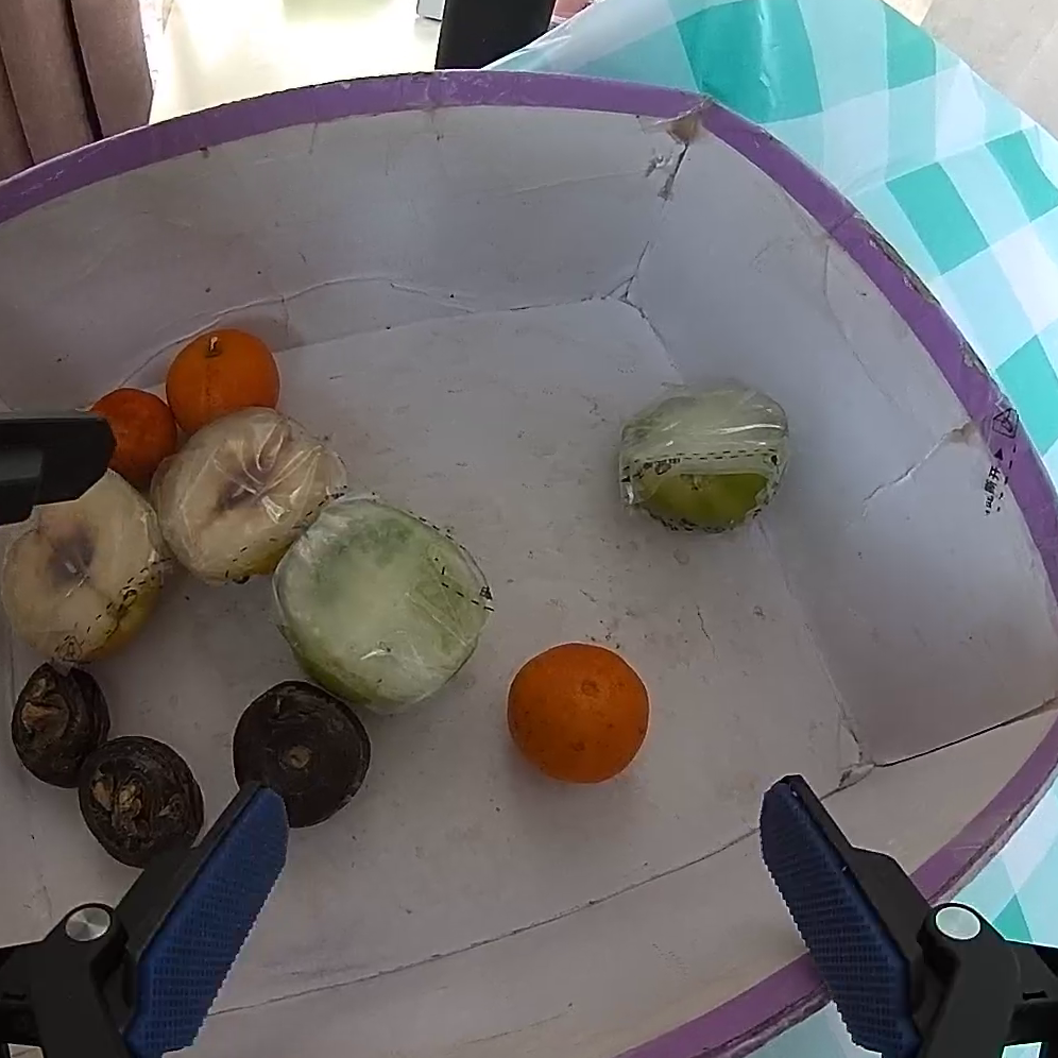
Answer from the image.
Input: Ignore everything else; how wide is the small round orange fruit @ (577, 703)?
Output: 1.6 inches
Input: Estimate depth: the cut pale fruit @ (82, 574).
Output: 6.7 inches
